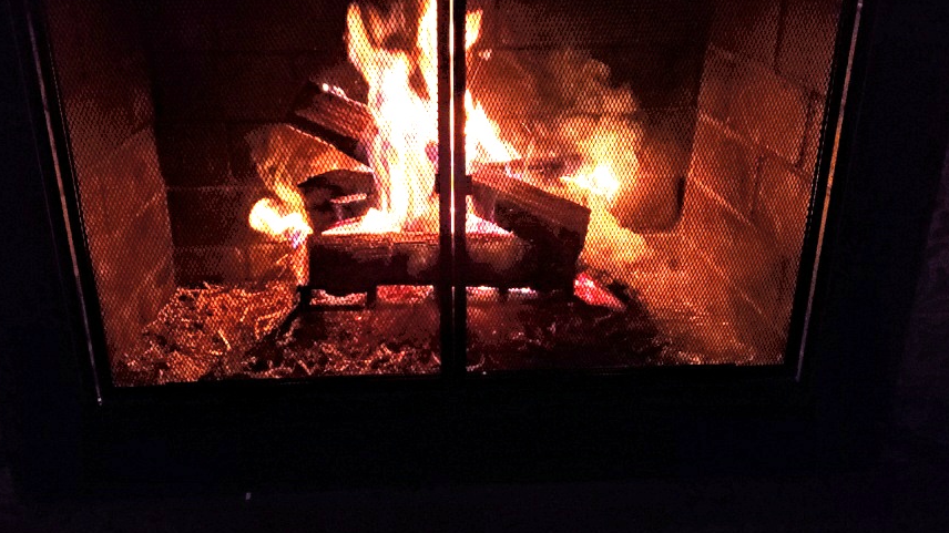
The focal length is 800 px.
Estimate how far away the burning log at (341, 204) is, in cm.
150.2
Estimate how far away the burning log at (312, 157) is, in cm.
148.2
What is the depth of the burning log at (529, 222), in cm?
143.2
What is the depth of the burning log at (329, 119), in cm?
143.2
